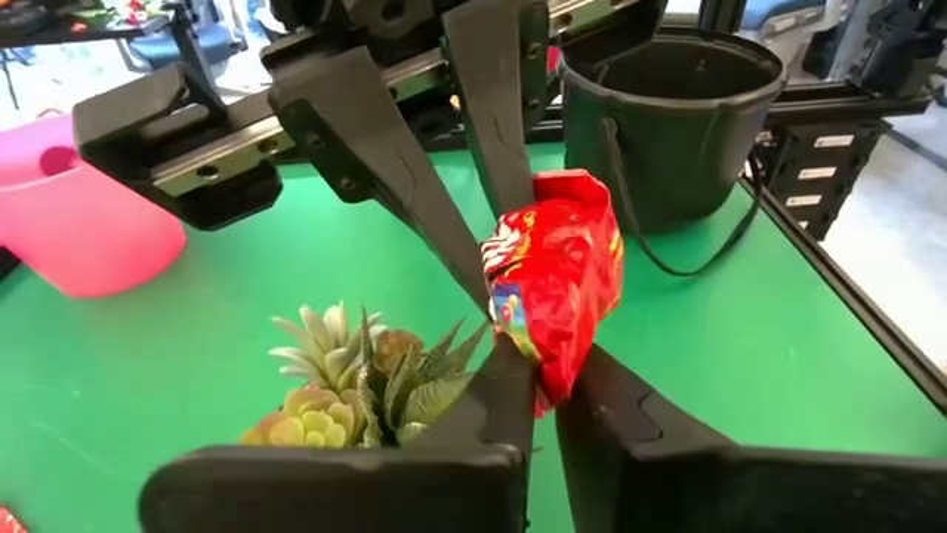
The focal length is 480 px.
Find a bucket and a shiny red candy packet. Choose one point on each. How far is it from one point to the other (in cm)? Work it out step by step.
Bucket: at (666, 102), depth ≈ 32.4 cm
Shiny red candy packet: at (554, 249), depth ≈ 9.9 cm
Offset in the image plane ≈ 15.7 cm
Depth offset = 32.4 - 9.9 = 22.5 cm
Distance = sqrt(offset in the image plane^2 + depth offset^2) = sqrt(15.7^2 + 22.5^2) = 27.4 cm
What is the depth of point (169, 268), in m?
0.436
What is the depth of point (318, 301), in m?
0.392
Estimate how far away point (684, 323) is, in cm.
35.3
